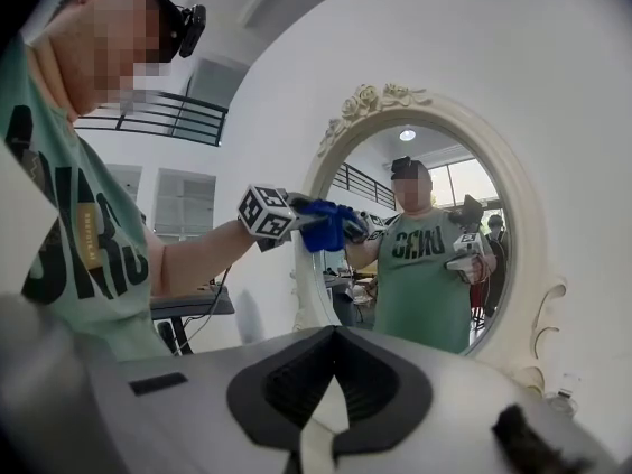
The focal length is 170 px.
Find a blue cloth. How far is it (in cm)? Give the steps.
Location: (325, 235)
Opposite edges: (329, 202), (329, 250)
Apparent size = 250 - 202 = 48 px
True size ≈ 11.3 cm
Distance from the camera = focal length * true size / apparent size = 170 * 11.3 / 48 = 40.0 cm
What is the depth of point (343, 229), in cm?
41.7
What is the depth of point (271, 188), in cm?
30.4
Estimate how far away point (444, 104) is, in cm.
20.8
